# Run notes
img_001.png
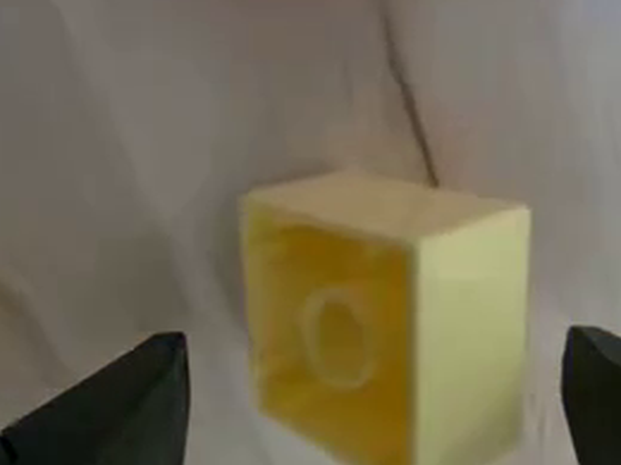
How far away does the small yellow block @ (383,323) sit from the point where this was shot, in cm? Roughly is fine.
about 8 cm

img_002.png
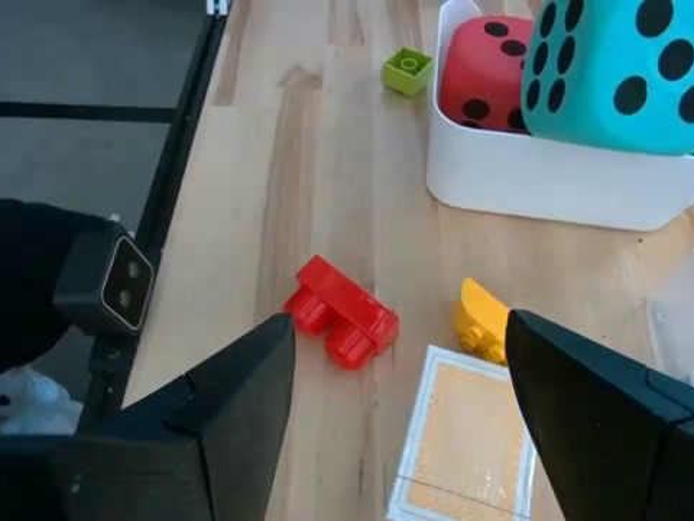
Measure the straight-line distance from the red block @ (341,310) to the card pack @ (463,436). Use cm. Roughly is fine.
about 9 cm

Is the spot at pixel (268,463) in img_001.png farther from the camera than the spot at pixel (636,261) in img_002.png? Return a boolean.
false

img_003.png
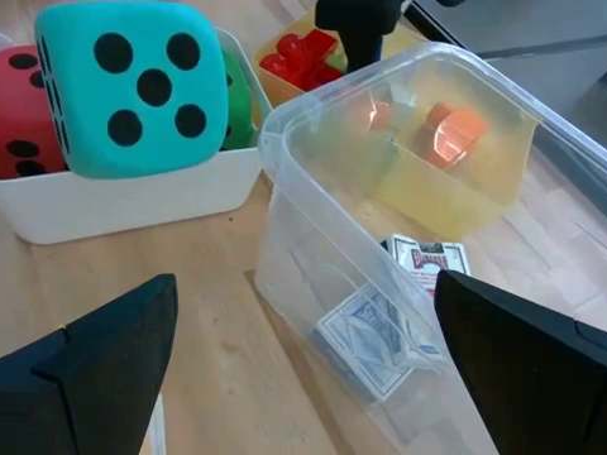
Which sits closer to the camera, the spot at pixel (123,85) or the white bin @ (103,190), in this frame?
the spot at pixel (123,85)

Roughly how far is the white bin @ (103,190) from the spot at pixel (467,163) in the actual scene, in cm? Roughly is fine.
about 31 cm

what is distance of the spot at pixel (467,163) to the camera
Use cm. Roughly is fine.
about 39 cm

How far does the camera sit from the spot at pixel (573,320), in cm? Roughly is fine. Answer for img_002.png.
about 29 cm

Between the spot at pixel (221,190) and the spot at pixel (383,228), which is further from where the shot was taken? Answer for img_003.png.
the spot at pixel (383,228)

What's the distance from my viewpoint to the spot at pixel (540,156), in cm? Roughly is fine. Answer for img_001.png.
about 11 cm

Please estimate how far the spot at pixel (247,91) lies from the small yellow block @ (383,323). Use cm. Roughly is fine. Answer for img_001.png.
about 4 cm

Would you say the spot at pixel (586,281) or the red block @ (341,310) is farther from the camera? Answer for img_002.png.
the spot at pixel (586,281)

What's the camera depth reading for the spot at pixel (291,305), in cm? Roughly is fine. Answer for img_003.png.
about 29 cm

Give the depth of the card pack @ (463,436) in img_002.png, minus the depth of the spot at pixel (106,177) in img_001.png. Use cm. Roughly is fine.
13 cm

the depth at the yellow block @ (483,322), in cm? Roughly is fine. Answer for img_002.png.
about 26 cm

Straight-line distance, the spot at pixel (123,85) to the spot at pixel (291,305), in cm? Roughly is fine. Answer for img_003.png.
about 18 cm

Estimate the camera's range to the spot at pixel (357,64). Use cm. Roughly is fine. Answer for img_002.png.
about 42 cm

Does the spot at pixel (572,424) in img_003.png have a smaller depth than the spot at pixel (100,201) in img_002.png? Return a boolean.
true

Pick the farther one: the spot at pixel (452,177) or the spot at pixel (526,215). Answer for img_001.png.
the spot at pixel (452,177)

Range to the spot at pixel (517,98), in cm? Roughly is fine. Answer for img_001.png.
about 11 cm

